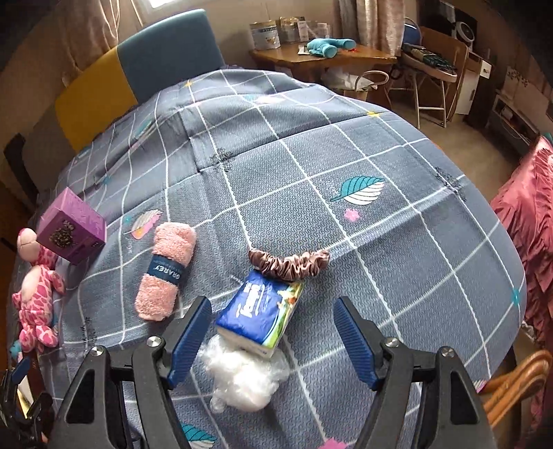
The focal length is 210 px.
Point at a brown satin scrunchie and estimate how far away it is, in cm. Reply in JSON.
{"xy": [288, 264], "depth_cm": 19.3}
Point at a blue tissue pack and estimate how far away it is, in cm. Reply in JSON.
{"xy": [262, 311], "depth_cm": 17.0}
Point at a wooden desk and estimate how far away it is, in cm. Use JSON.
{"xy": [320, 61], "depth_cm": 51.4}
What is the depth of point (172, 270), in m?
0.220
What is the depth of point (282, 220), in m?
0.257
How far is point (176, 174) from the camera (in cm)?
33.6
